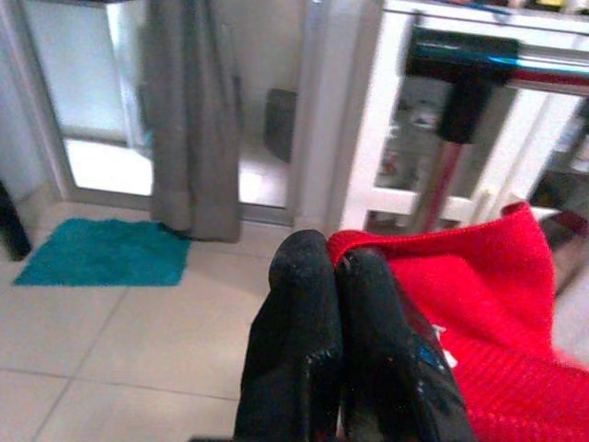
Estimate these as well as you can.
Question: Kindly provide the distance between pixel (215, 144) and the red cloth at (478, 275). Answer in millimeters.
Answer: Approximately 1027 mm.

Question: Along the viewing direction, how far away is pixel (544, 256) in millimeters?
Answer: Approximately 108 mm.

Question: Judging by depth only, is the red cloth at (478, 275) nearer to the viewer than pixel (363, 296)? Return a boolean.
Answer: False

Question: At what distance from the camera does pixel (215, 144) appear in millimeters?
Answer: Approximately 1064 mm.

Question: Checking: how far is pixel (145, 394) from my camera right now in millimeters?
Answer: Approximately 881 mm.

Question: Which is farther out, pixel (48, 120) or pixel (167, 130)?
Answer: Pixel (48, 120).

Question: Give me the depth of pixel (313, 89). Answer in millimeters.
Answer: Approximately 1138 mm.

